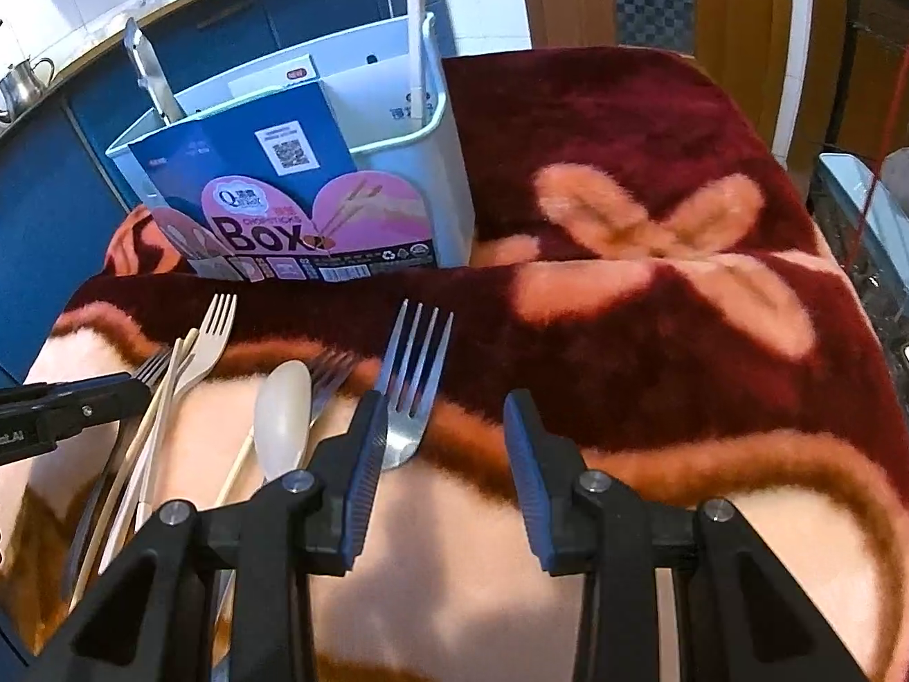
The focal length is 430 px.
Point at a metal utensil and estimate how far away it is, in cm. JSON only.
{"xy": [151, 77], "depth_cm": 19.4}
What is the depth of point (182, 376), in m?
0.18
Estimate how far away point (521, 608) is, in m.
0.10
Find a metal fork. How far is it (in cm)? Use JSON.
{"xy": [408, 399], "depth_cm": 15.5}
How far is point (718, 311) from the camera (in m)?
0.15
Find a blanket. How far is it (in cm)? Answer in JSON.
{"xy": [651, 280], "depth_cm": 16.9}
